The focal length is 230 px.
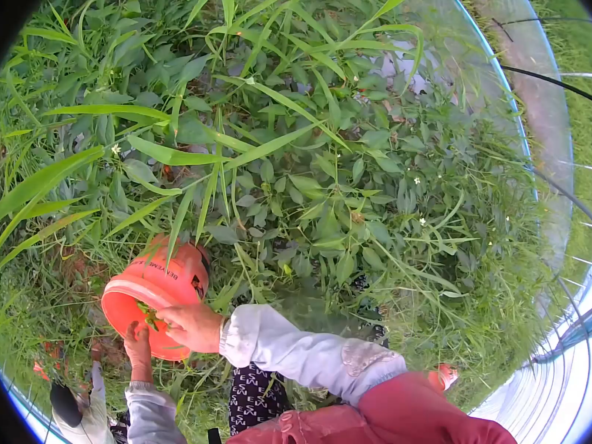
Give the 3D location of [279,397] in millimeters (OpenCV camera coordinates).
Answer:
(-45, 399, 404)

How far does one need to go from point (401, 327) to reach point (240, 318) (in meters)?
1.115

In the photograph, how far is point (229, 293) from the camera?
0.355m

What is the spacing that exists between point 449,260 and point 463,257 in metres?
0.224

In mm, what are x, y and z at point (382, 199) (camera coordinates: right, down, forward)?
(158, -41, 394)

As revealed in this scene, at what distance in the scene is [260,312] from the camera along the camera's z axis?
315mm

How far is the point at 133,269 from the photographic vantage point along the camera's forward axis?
0.492 m

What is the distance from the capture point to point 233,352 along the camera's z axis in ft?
0.860

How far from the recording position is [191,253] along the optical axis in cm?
65.6

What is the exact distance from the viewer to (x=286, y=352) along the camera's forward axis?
0.271m

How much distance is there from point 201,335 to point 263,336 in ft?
0.289

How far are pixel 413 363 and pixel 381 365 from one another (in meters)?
1.594

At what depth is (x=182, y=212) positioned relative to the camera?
0.923ft

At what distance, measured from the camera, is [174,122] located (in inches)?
9.41

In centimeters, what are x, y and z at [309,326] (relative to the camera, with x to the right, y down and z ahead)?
(3.0, 25.4, 51.2)

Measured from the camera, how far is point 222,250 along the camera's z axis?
0.731m
